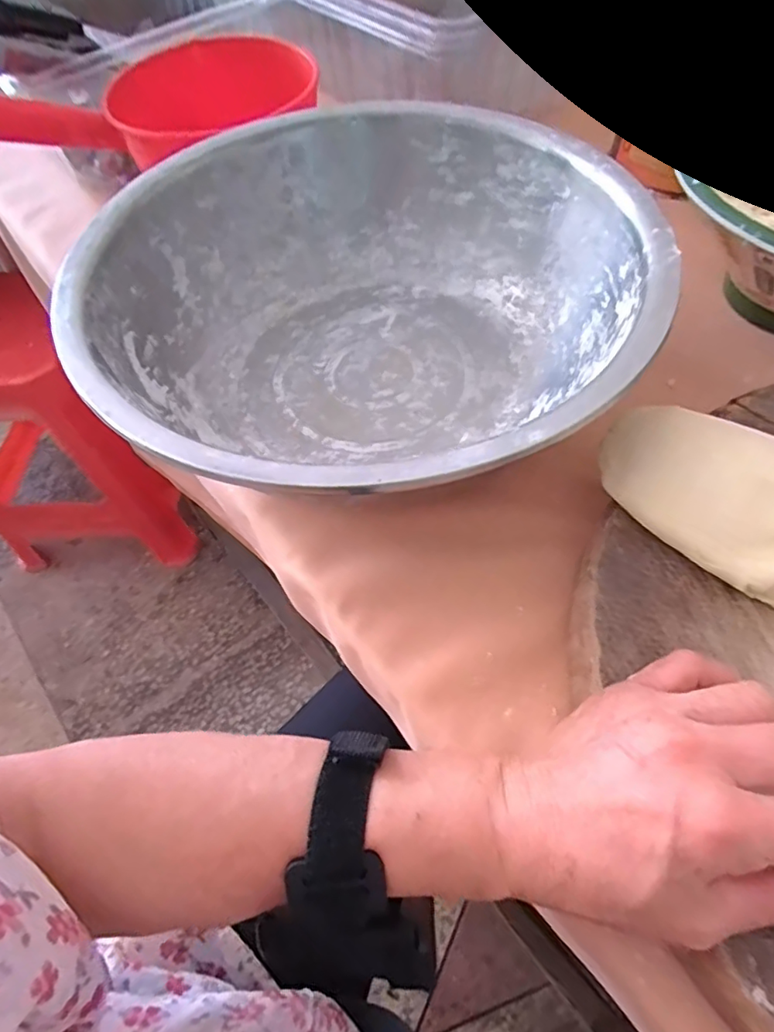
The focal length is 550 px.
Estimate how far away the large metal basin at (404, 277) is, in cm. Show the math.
Edge pixels: (51, 297), (678, 297)
Physical size ~ 40.7 cm
Size in pixels = 678 - 51 = 627 px
Depth = focal length * physical size / size in pixels = 550 * 40.7 / 627 = 35.7 cm
